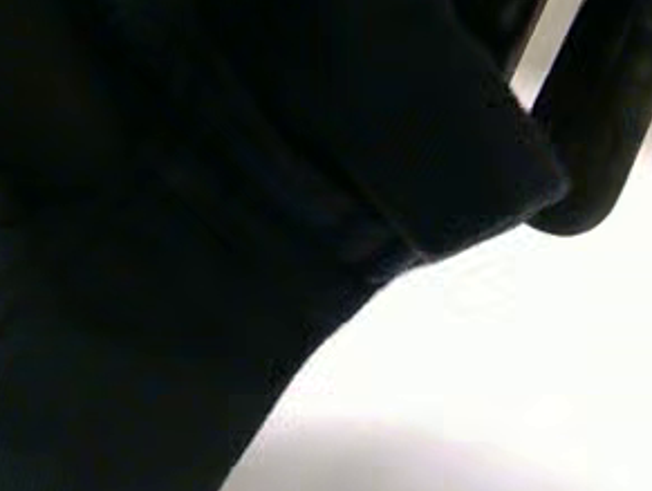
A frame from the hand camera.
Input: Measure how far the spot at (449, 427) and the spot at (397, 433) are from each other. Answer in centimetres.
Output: Roughly 1.7 cm.
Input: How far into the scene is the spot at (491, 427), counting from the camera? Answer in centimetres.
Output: The depth is 25.3 cm.
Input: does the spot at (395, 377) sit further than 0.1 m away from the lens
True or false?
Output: True.
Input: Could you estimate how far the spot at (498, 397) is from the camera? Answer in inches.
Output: 10.5 in.
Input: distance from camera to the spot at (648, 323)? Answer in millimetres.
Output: It's about 334 mm away.
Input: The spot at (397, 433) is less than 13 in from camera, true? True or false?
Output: True.
